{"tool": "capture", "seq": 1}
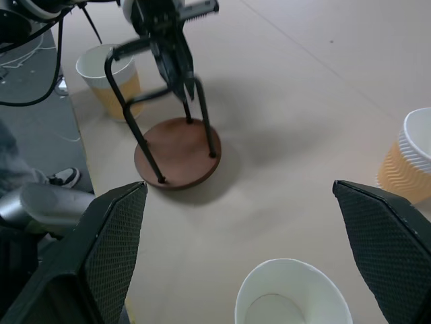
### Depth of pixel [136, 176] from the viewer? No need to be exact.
approx. 33 centimeters

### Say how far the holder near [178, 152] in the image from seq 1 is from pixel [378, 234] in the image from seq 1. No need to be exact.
approx. 27 centimeters

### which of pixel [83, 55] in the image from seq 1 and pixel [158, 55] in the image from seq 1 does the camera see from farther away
pixel [83, 55] in the image from seq 1

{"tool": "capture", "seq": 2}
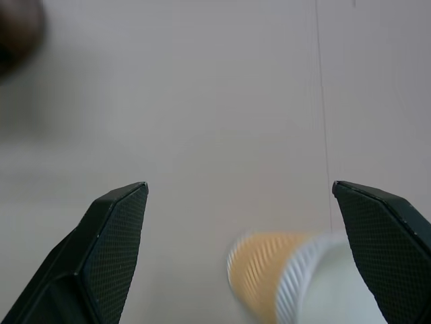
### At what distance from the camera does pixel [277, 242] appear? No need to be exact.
approx. 19 centimeters

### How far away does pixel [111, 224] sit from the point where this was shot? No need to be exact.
approx. 7 centimeters

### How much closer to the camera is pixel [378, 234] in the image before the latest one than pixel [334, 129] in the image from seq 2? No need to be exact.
20 centimeters

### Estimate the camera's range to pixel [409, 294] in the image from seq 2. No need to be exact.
approx. 6 centimeters

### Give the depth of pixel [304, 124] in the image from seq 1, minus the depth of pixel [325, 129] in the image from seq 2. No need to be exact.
9 centimeters

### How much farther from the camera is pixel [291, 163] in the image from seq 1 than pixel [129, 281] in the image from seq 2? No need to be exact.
25 centimeters

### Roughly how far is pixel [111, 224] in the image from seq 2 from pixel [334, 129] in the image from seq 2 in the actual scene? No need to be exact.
approx. 27 centimeters

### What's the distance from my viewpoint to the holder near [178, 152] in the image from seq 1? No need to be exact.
approx. 33 centimeters

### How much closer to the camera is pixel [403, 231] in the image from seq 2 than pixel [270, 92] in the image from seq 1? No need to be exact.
33 centimeters

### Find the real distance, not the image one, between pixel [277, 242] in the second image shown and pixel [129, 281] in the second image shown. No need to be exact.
approx. 13 centimeters

